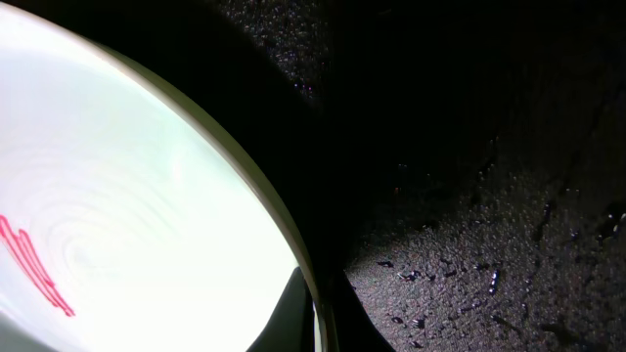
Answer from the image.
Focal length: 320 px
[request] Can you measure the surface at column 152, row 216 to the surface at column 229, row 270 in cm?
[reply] 3.3
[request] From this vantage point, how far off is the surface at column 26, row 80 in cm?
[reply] 10.2
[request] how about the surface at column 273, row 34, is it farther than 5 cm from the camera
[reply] yes
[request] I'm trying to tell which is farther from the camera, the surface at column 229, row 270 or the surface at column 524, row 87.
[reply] surface at column 229, row 270
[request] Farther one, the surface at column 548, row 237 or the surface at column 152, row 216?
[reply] surface at column 152, row 216
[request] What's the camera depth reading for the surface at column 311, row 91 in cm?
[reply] 7.9
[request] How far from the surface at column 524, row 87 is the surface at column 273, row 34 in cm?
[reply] 5.7
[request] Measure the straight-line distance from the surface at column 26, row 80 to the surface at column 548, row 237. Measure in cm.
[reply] 16.1
